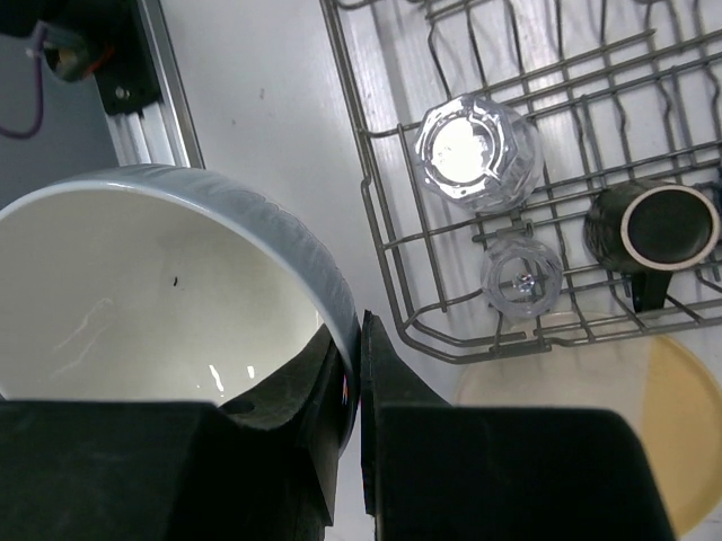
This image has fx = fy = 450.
spatial distance the dark mug at x=666, y=225 to the white bowl at x=148, y=292 (metres): 0.271
deeper object, the white bowl at x=148, y=292 vs the dark mug at x=666, y=225: dark mug
straight-line distance point x=23, y=100 to point x=466, y=35 (metres): 0.512
point x=474, y=267 depth (metres): 0.377
more distant of point x=466, y=35 / point x=653, y=515: point x=466, y=35
